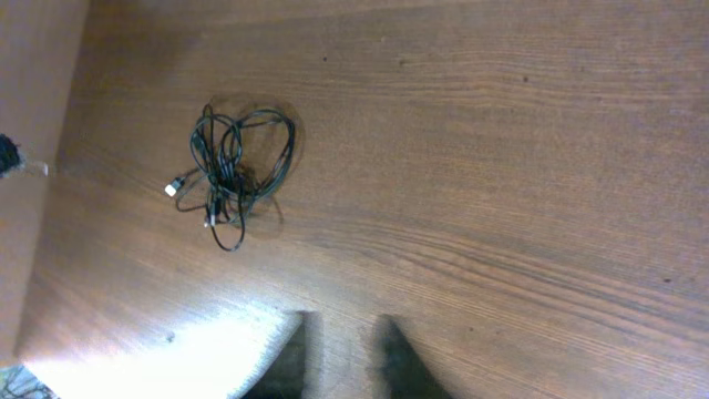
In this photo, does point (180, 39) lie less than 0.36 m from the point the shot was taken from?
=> No
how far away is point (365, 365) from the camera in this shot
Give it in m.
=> About 0.367 m
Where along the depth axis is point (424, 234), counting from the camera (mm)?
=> About 353 mm
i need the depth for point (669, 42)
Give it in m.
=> About 0.279 m
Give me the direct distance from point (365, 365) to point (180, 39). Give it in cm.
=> About 55.6 cm
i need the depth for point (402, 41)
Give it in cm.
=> About 38.7 cm
